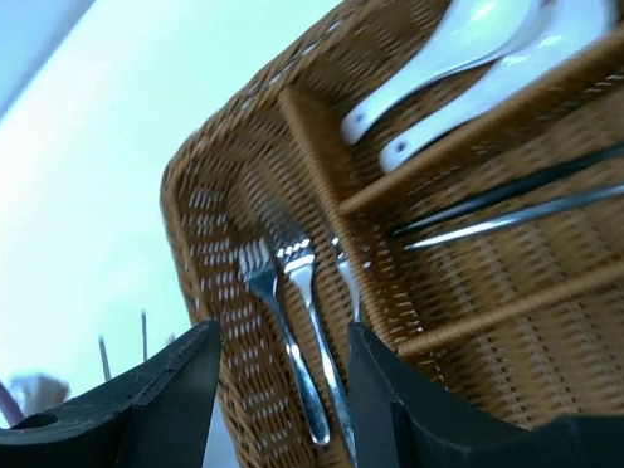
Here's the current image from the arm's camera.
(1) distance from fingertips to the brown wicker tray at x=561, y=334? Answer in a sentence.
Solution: The brown wicker tray is located 18.0 cm from the end effector's fingertips.
